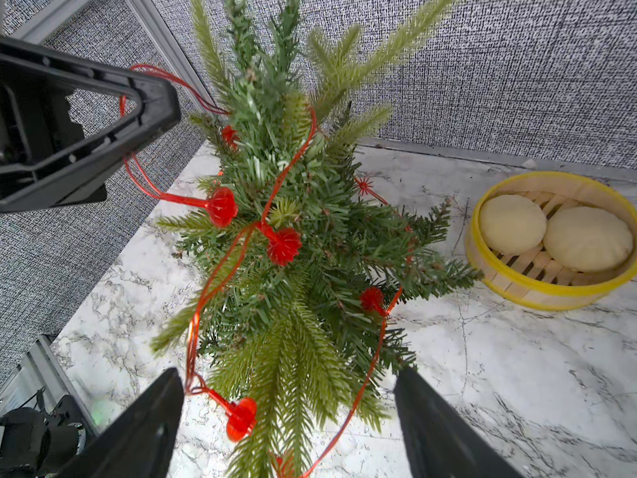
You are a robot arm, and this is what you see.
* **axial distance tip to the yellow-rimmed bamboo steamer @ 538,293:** 19 cm
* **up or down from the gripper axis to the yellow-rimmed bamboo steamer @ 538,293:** down
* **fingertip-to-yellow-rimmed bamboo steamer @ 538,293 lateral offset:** right: 29 cm
